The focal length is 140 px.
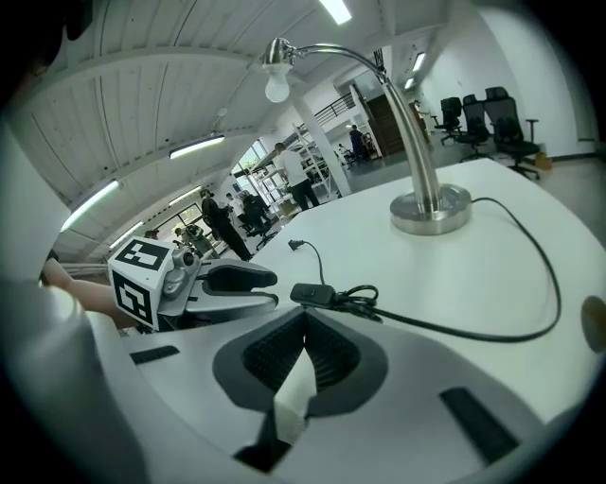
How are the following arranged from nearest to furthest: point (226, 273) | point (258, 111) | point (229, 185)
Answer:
1. point (226, 273)
2. point (258, 111)
3. point (229, 185)

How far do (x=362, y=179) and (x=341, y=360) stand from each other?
3.822 m

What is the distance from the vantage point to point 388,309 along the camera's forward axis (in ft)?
0.455

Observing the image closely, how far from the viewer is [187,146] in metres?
1.920

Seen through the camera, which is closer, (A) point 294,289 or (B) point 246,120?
(A) point 294,289

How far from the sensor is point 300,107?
100.30 inches

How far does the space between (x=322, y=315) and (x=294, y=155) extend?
2.651m

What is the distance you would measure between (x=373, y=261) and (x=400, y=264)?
0.137ft

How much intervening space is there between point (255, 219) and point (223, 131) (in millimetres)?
2354

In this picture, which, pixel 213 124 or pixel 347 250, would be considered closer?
pixel 347 250

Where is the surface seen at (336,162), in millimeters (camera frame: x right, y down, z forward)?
(754, -1814, 3045)

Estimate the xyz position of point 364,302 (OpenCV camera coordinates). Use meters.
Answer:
(0.066, 0.068, 0.143)

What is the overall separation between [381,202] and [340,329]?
384 millimetres

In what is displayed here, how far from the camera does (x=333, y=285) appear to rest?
21.7 centimetres

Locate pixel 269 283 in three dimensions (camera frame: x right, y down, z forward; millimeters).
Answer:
(-50, 62, 197)

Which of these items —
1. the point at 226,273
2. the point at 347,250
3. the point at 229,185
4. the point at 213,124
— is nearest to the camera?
the point at 226,273

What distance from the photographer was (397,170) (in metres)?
2.750

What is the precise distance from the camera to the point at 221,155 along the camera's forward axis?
357.9 centimetres

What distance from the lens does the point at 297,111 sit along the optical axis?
2614 millimetres

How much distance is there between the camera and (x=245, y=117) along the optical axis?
2.660 meters

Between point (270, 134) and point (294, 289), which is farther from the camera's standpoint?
point (270, 134)

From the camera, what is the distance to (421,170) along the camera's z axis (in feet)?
0.582
